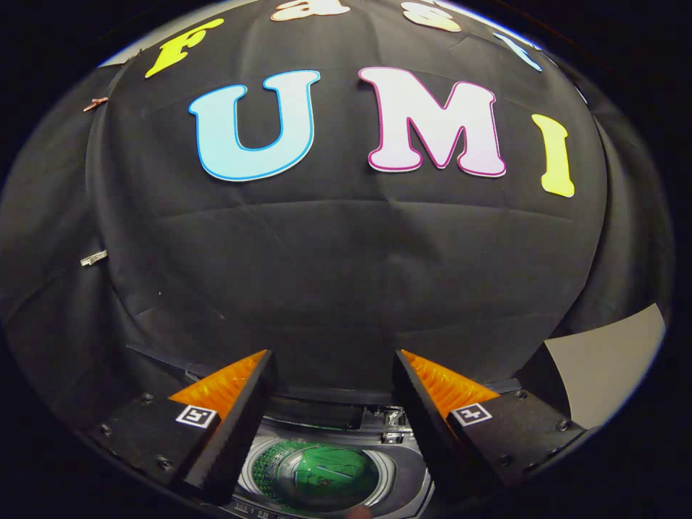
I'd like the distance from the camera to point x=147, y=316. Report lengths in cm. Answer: 59.5 centimeters
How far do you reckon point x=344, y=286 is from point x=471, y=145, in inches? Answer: 19.2 inches
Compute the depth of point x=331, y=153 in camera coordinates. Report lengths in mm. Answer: 438 millimeters
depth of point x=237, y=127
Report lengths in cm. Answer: 40.0 centimeters
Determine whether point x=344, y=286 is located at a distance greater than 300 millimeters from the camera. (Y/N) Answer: Y
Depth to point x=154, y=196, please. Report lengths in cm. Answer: 44.4 centimeters
